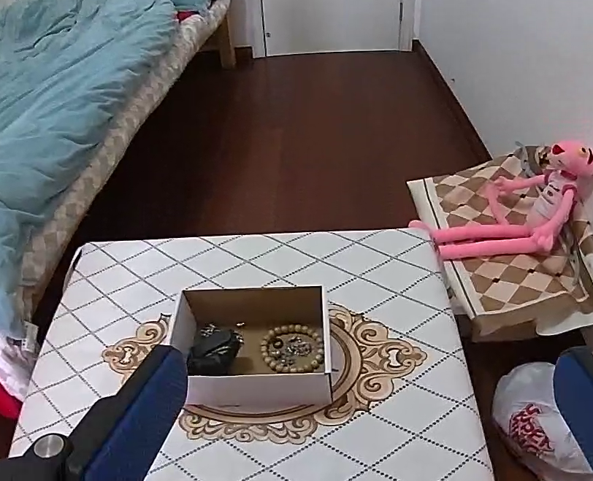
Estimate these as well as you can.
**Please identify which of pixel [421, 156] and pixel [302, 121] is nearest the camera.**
pixel [421, 156]

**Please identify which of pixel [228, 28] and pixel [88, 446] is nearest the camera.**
pixel [88, 446]

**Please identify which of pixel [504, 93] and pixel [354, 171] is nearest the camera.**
pixel [504, 93]

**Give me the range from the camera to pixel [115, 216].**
around 1.52 m

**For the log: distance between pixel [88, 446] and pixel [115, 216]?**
around 1.57 m

